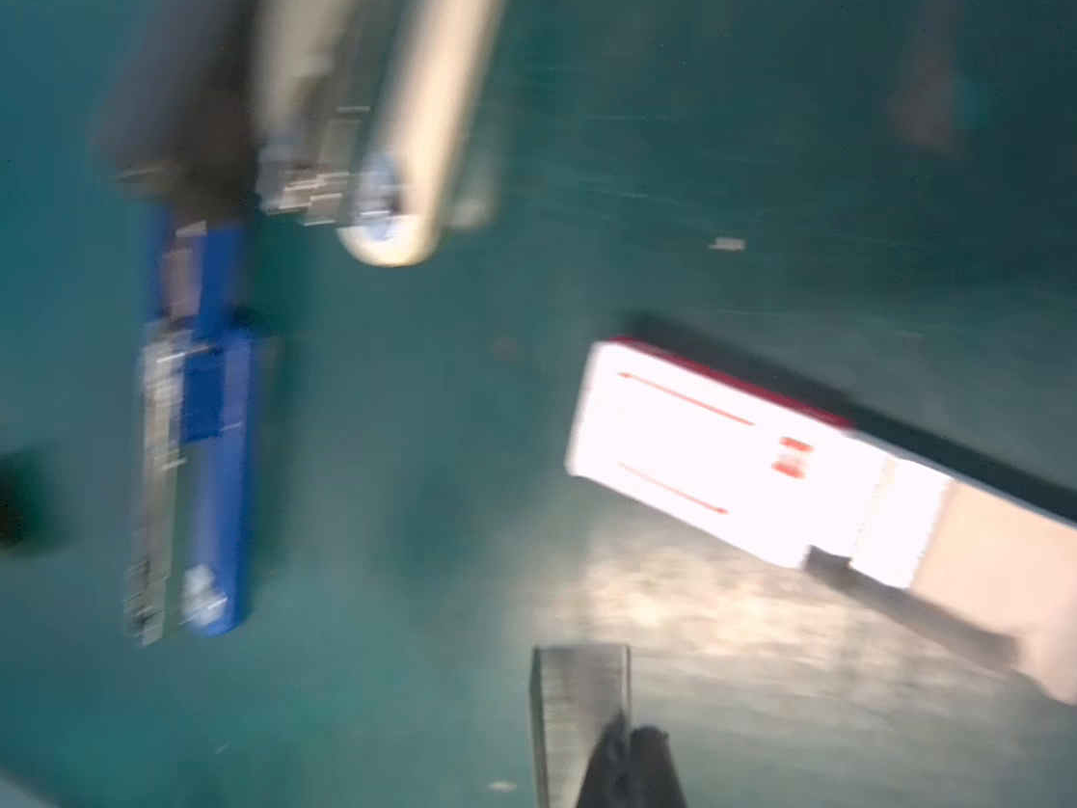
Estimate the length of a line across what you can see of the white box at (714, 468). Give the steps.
Real span ≈ 4.0 cm
Edges: (693, 525), (745, 386)
Span in pixels = √((745 - 693)² + (525 - 386)²) = 148 px
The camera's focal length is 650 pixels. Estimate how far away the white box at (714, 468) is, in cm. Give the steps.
Distance from the camera = focal length · real span / span in pixels = 650 · 4.0 / 148 = 17.6 cm
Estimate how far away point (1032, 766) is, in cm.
16.5
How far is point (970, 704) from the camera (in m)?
0.17
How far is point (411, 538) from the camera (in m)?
0.25
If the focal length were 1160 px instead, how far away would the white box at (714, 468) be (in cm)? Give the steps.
Distance from the camera = focal length · real span / span in pixels = 1160 · 4.0 / 148 = 31.4 cm
